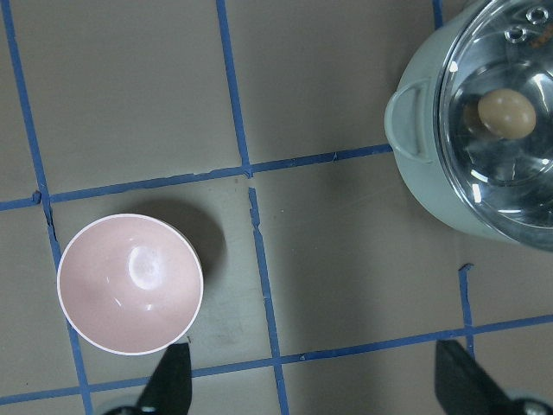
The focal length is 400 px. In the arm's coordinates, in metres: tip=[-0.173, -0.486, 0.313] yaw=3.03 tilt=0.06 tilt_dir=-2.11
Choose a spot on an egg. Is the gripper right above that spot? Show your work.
Egg: pixel (505, 111)
Spot straight below the gripper: (284, 242)
Error right in the picture ≈ 0.216 m
Error up in the picture ≈ 0.134 m
Picture right, in the arm's axes = (cos(yaw), sin(yaw)) = (cos(3.03), sin(3.03)) = (-0.994, 0.111)
Picture up, in the arm's axes = (-sin(yaw), cos(yaw)) = (-0.111, -0.994)
Move = error right × picture right + error up × picture up = 0.216 × (-0.994, 0.111) + 0.134 × (-0.111, -0.994) = (-0.230, -0.109) m
Target = tip + move = (-0.173, -0.486) + (-0.230, -0.109) = (-0.403, -0.595) m
Length of the move = √((-0.230)² + (-0.109)²) = 0.255 m
Lined up (within 0.02 m)? 0.255 ≥ 0.02, so no
